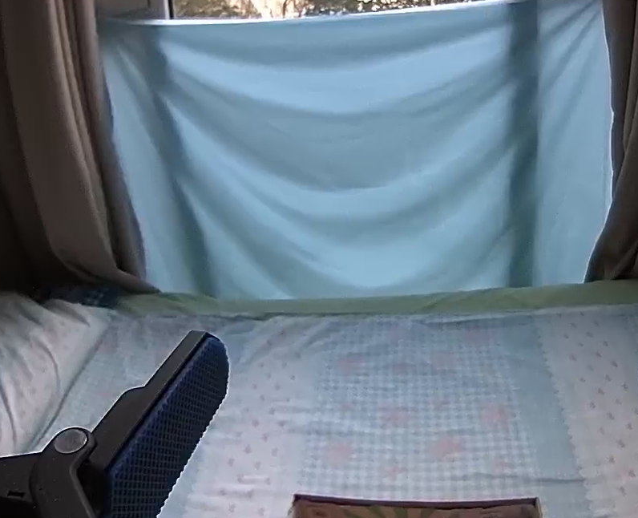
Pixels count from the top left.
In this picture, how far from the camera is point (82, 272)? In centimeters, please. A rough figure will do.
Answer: 119 centimeters
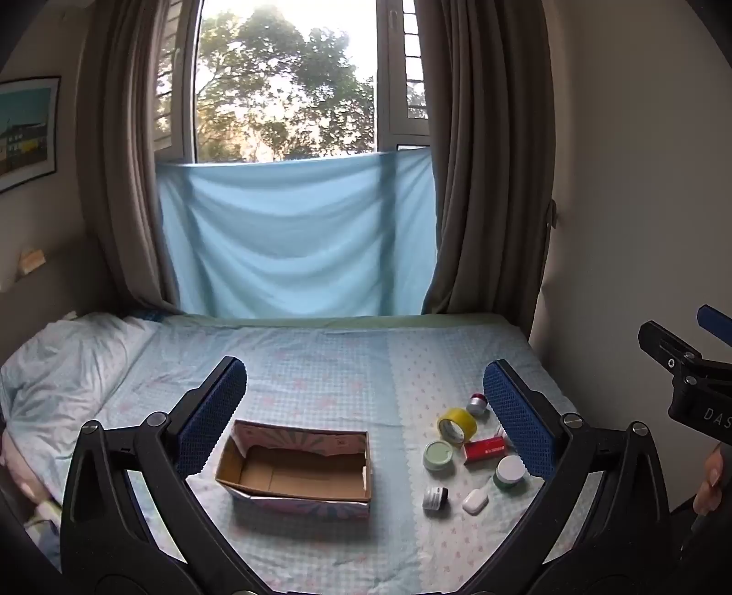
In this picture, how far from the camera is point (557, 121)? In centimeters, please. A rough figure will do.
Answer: 77 centimeters
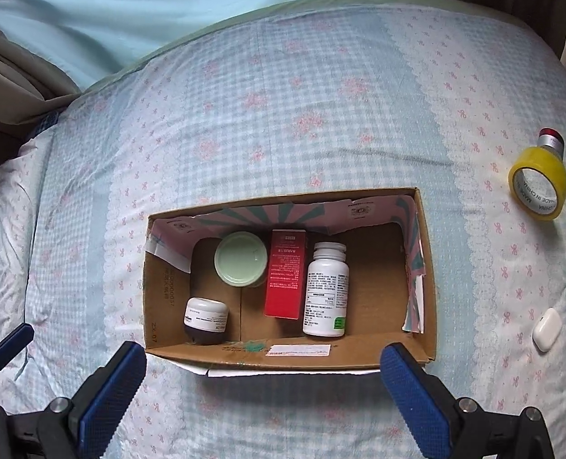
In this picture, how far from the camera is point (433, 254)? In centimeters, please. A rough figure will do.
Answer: 32 centimeters
